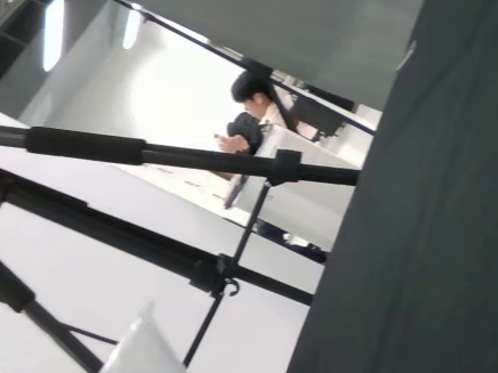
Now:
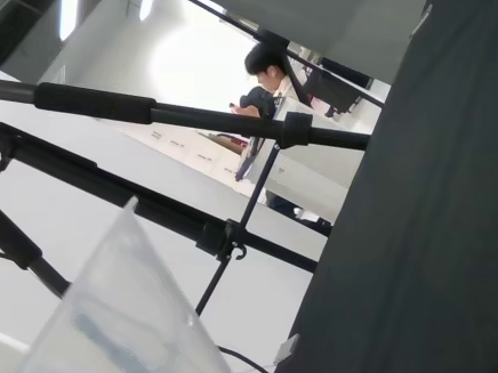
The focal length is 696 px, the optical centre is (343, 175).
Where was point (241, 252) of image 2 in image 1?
[235, 288]
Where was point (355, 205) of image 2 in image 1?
[348, 243]
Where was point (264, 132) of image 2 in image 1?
[255, 170]
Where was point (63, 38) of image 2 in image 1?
[47, 68]
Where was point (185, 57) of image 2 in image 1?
[170, 84]
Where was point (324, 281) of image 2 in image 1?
[319, 320]
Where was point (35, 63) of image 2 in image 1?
[20, 93]
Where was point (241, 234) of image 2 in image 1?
[233, 268]
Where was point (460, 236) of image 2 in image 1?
[453, 283]
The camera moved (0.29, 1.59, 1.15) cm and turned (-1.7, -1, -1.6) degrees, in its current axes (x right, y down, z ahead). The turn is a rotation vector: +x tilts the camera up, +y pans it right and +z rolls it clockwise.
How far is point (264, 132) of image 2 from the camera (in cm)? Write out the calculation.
Same point in image 1: (255, 170)
Lens distortion: small
Corrected for the turn = (255, 170) rotated by (1.7, 1, 1.6) degrees = (268, 147)
Parallax in y = 147 - 132 = 15 px
Pixels from centre = 147 - 175 = -28 px
Depth = (focal length · move down - pixels from centre · move ahead) / parallax = (696 · 1.59 - (-28) · 1.15) / 15 = (1106.64 - (-32.2)) / 15 = 1138.84 / 15 = 75.9 cm
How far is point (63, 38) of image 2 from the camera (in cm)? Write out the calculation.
Same point in image 1: (47, 68)
Lens distortion: small
Corrected for the turn = (47, 68) rotated by (1.7, 1, 1.6) degrees = (63, 40)
Parallax in y = 40 - 38 = 2 px, too small to triangulate
Depth by eye ≈ 621.2 cm
